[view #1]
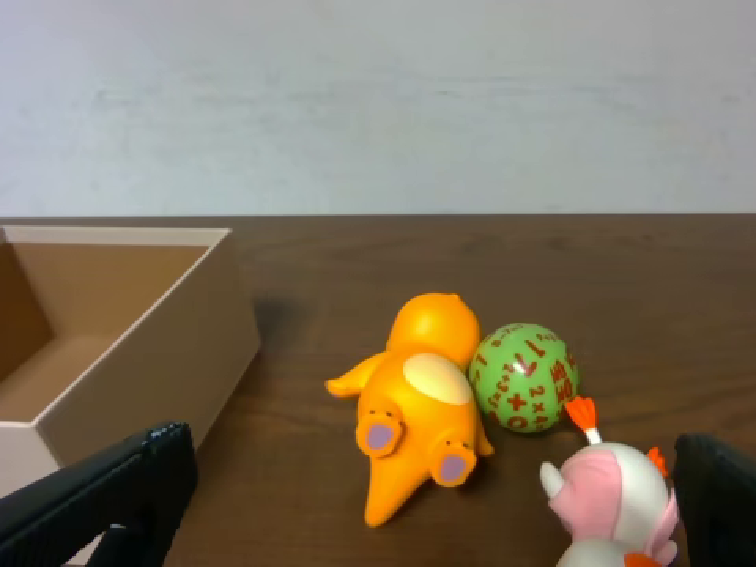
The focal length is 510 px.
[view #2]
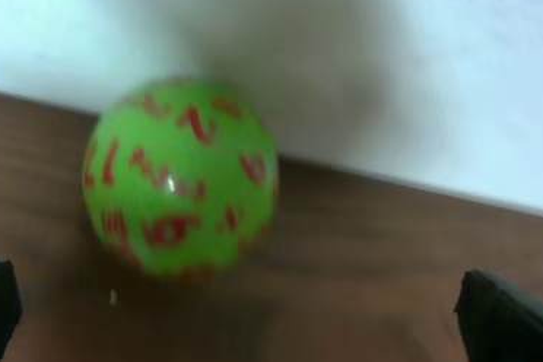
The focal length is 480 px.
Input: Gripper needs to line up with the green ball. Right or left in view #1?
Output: right
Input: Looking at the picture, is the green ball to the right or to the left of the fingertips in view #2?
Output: left
